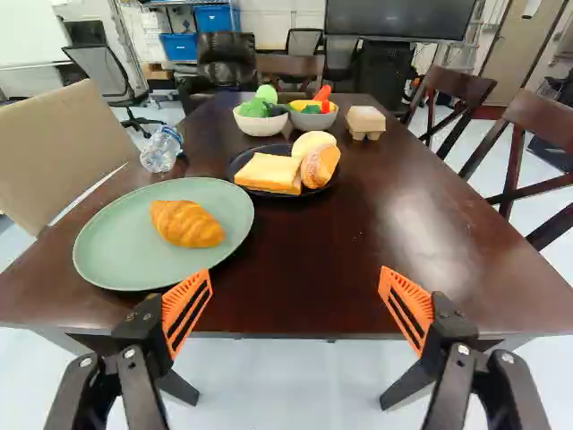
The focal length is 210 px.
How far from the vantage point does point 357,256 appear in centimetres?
30.7

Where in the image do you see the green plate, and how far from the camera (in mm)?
[117,246], 305 mm

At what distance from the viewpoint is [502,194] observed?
0.606 m

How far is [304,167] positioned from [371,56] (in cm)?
312.6

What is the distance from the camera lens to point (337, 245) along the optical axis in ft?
1.064

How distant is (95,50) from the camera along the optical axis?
176.5 cm

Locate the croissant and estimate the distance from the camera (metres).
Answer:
(186, 225), 0.297 metres

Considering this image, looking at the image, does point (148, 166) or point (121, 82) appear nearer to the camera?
point (148, 166)

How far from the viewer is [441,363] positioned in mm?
104

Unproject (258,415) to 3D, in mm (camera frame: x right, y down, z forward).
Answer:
(-117, 613, 679)

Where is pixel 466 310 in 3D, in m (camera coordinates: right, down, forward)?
(0.201, 0.101, 0.248)

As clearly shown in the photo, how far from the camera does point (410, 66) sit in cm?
271.1

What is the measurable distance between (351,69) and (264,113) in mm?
3279

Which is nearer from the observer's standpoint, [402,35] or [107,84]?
[107,84]

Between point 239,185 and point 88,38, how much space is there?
495.1cm

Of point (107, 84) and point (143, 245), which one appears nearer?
point (143, 245)

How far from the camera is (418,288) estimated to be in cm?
14.7

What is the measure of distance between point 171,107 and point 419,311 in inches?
166.45

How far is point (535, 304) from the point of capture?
0.253 metres
